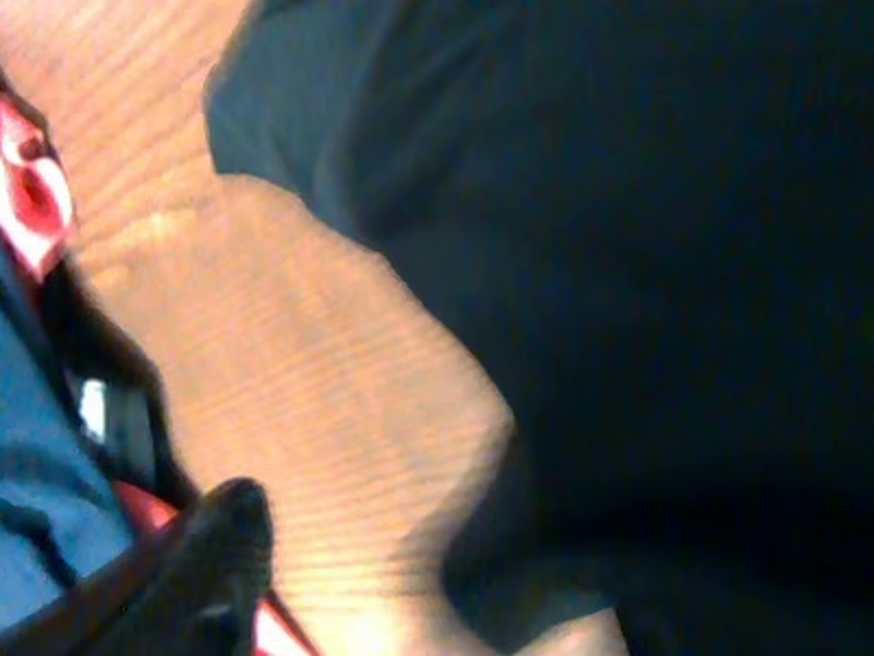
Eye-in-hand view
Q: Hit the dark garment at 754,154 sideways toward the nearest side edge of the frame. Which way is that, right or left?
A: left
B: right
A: B
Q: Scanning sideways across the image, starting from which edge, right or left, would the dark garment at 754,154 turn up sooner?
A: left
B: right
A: B
